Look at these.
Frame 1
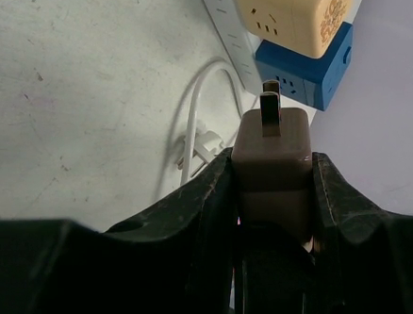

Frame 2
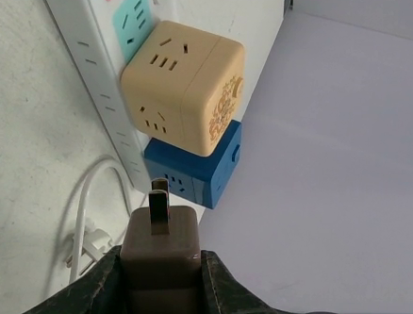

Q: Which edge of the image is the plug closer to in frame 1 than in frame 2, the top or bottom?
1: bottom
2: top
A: 2
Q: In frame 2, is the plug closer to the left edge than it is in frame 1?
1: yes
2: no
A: 1
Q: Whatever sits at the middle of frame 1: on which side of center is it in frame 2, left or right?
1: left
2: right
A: 1
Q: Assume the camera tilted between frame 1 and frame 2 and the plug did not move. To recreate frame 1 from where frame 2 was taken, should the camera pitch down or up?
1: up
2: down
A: 2
